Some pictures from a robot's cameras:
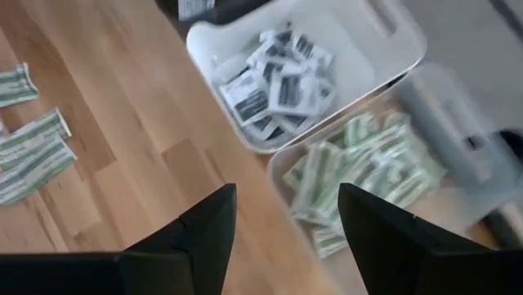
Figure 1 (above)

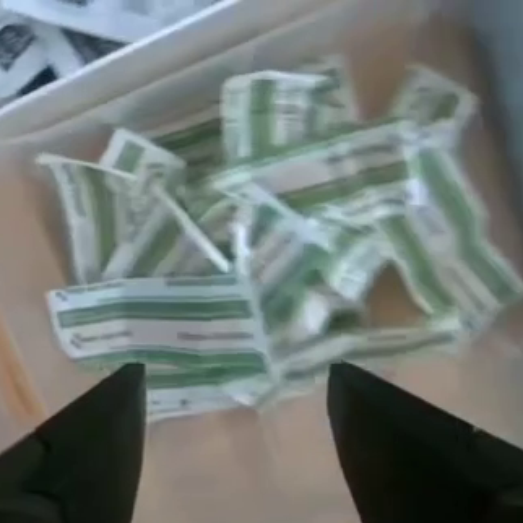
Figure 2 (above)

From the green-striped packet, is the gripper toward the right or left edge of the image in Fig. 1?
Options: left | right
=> right
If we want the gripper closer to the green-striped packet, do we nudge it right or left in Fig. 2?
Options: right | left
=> right
